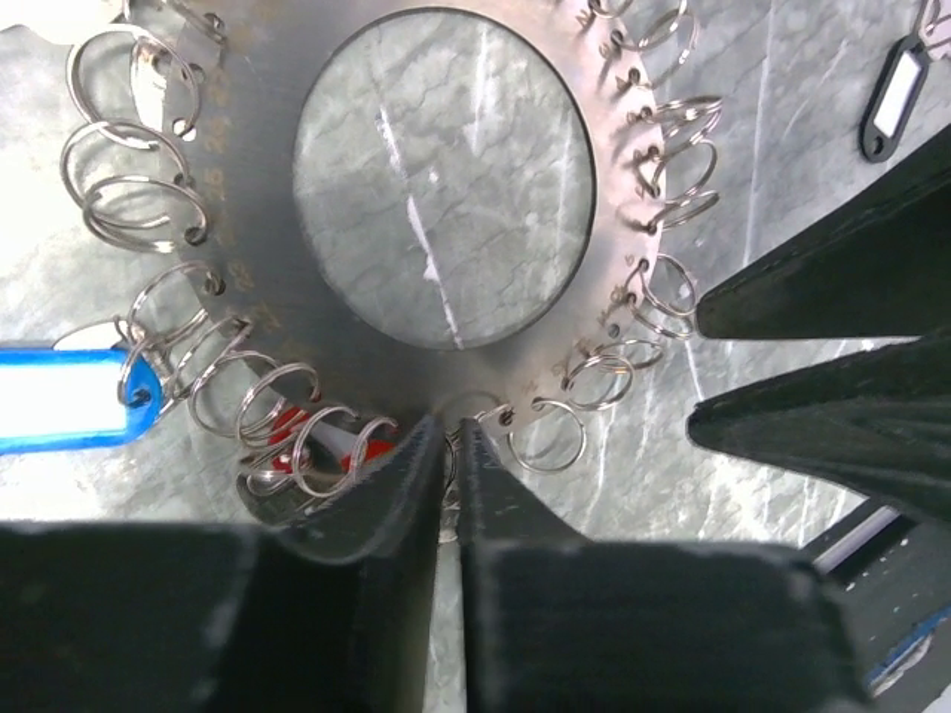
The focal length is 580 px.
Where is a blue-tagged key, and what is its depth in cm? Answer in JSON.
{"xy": [61, 404], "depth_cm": 12.4}
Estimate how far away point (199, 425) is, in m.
0.14
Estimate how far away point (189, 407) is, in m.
0.13
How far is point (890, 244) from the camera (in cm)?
11.5
